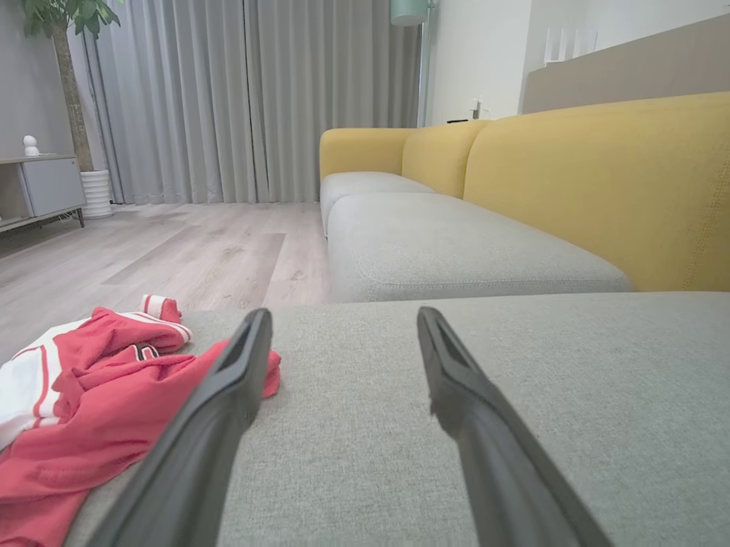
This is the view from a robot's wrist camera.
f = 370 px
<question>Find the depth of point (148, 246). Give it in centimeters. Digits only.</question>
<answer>204.9</answer>
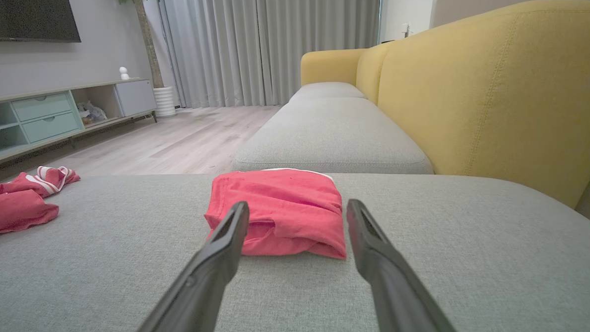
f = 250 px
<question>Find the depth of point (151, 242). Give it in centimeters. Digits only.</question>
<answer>28.2</answer>
